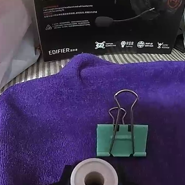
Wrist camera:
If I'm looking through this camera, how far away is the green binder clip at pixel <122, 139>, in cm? 12.4 cm.
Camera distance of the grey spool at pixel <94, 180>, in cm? 9.4 cm.
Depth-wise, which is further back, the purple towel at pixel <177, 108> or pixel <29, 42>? Pixel <29, 42>.
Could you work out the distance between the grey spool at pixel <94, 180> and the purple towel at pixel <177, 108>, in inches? 4.8 in.
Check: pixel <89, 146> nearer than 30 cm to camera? Yes.
